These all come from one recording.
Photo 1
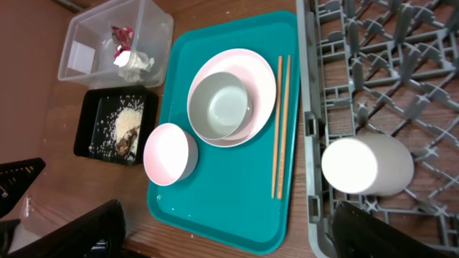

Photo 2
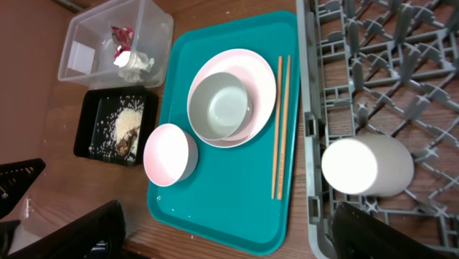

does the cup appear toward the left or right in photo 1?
right
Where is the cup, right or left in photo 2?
right
